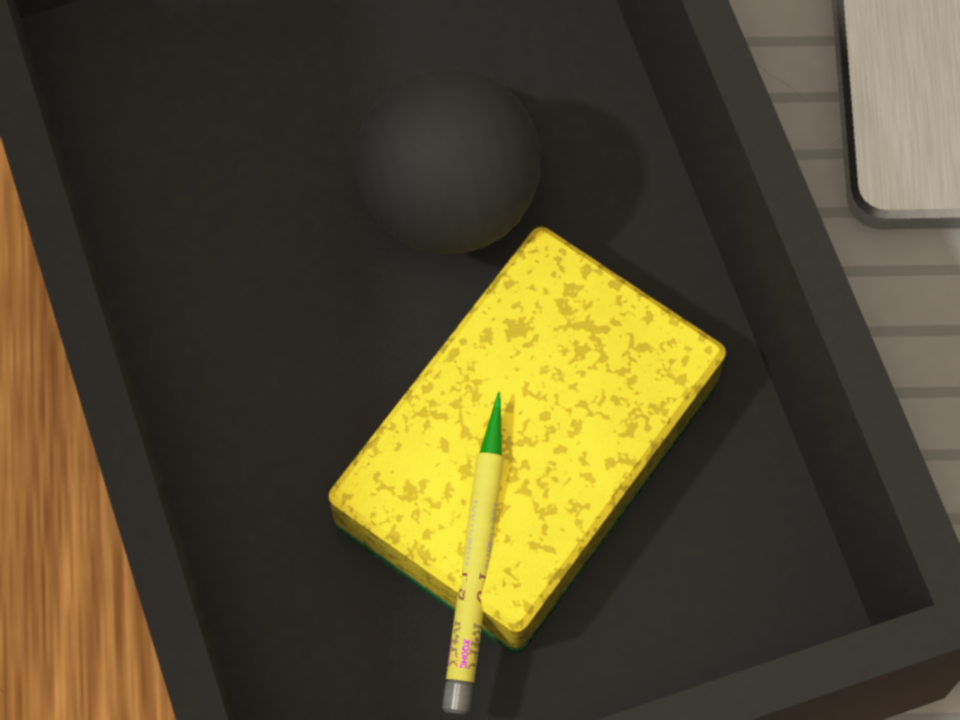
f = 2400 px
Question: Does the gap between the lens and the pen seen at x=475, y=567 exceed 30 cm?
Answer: Yes.

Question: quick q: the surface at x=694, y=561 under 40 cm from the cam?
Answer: No.

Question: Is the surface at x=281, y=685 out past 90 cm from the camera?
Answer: No.

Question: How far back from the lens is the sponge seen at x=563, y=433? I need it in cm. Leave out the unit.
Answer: 66.0

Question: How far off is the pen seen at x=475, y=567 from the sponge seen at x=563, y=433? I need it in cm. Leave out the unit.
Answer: 4.6

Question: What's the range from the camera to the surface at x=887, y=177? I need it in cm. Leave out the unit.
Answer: 70.9

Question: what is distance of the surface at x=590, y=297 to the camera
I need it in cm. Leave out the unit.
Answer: 67.4

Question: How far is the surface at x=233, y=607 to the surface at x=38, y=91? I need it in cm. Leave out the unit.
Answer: 15.7

